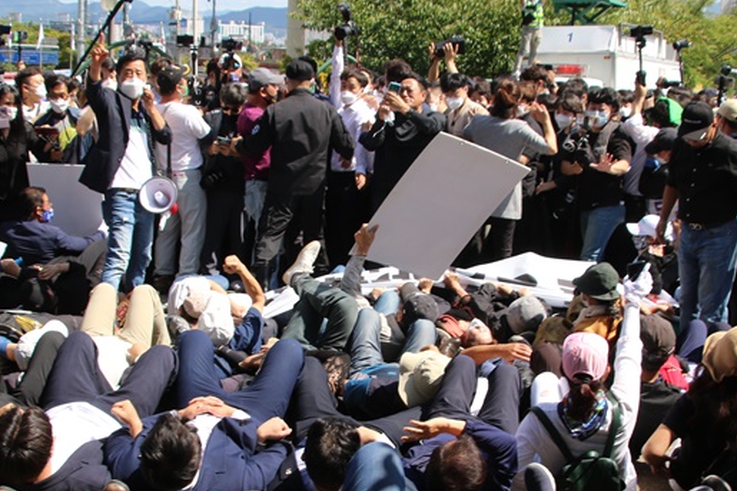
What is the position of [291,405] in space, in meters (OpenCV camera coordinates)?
(-0.42, 0.87, 5.54)

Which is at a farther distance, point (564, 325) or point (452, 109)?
point (452, 109)

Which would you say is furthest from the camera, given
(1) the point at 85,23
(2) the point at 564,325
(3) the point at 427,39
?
(1) the point at 85,23

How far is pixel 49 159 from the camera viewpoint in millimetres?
9959

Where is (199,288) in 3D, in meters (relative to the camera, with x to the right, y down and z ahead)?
(-1.08, 0.28, 6.59)

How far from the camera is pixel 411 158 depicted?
8475 mm

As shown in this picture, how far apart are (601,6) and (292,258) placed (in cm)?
2229

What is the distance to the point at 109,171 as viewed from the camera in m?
7.94

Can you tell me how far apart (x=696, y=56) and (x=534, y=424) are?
188 feet

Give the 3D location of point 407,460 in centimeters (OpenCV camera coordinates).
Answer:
(19, 103, 489)

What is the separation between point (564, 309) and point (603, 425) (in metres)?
2.30

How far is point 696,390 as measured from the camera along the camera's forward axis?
4.73 metres

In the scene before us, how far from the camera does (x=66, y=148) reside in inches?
412

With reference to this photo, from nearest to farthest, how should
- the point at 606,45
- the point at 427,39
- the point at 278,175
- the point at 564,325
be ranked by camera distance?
the point at 564,325 → the point at 278,175 → the point at 606,45 → the point at 427,39

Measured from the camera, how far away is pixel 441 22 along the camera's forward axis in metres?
32.0

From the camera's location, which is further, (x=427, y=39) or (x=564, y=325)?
(x=427, y=39)

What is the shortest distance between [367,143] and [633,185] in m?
2.37

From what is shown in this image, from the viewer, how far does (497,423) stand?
5.14m

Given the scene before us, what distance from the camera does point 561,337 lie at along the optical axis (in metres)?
6.09

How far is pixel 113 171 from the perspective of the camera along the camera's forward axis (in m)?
7.94

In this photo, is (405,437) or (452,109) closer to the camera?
(405,437)

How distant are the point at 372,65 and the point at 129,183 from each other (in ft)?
81.2

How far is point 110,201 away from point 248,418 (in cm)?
329
